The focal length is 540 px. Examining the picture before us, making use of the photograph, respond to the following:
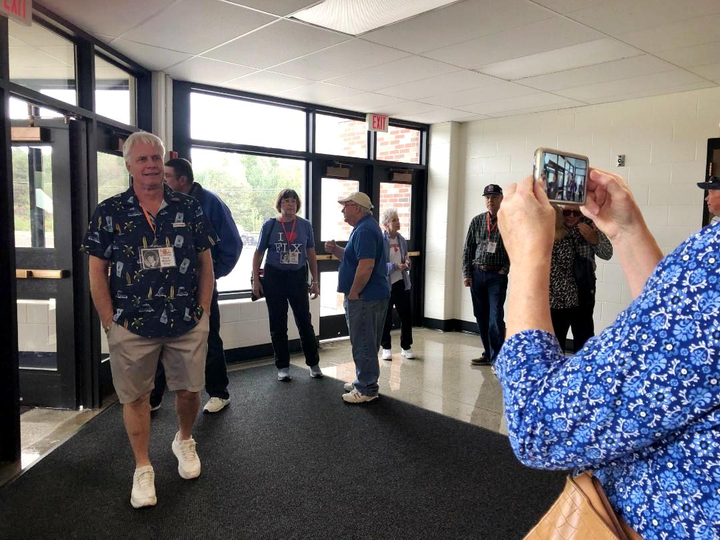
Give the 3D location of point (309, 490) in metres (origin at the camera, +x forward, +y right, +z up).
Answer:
(2.61, -0.25, -1.08)

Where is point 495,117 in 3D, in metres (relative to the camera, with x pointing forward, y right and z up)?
(6.20, 1.56, 1.77)

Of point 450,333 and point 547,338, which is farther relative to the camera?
point 450,333

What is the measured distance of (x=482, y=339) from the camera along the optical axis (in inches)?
202

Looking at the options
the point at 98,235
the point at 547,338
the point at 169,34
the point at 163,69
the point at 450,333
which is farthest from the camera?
the point at 450,333

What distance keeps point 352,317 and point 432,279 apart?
3.22 metres

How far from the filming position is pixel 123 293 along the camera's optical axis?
233cm

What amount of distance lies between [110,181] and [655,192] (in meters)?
4.78

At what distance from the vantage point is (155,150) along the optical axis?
8.00ft

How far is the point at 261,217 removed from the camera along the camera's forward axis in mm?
5438

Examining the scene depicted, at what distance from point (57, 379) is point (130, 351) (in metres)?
1.74

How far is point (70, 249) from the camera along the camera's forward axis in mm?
3598

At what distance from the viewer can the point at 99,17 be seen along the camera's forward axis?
10.6 ft

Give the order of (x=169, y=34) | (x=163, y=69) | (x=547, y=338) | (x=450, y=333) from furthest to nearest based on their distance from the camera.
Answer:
(x=450, y=333) → (x=163, y=69) → (x=169, y=34) → (x=547, y=338)

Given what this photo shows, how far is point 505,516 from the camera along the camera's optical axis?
242cm

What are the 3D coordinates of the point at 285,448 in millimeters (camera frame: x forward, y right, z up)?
(3092, -429, -1029)

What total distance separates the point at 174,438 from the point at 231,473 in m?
0.61

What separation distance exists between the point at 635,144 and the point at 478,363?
260 cm

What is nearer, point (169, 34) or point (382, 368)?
point (169, 34)

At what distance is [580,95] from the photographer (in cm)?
504

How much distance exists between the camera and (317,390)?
4188 millimetres

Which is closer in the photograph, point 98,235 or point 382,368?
point 98,235

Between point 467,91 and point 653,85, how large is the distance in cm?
158
